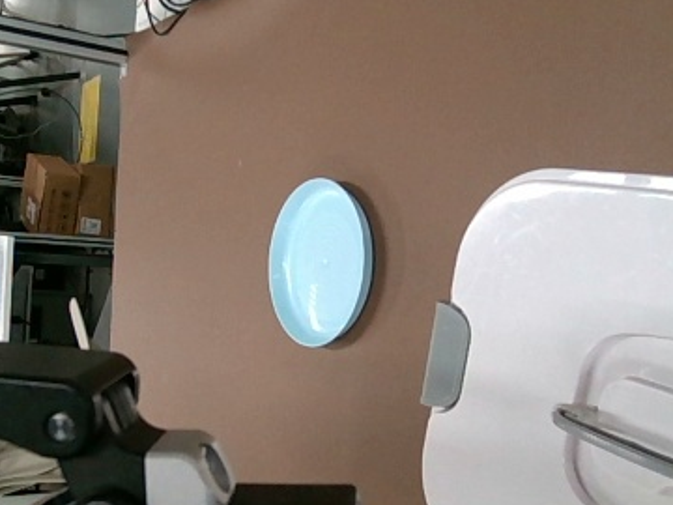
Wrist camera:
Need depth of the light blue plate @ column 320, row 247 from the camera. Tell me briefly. 79.0 cm.
